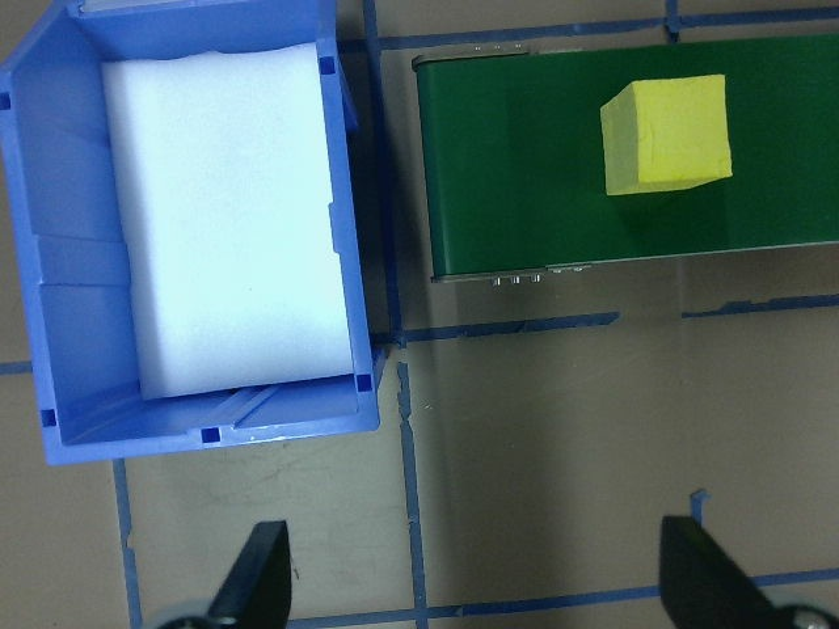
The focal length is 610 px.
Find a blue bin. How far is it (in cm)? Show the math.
Location: (54, 121)
Opposite edges: (15, 237), (351, 202)
Apparent span = √((351 − 15)² + (237 − 202)²) = 338 px
True span ≈ 20.0 cm
Distance = focal length × true span / apparent span = 610 × 20.0 / 338 = 36.1 cm
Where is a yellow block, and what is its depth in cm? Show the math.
Location: (665, 127)
Opposite edges: (603, 139), (726, 129)
Apparent span = √((726 − 603)² + (139 − 129)²) = 123 px
True span ≈ 7.7 cm
Distance = focal length × true span / apparent span = 610 × 7.7 / 123 = 38.2 cm
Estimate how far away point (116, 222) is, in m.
0.450
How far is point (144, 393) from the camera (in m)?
0.462
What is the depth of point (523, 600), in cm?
51.5
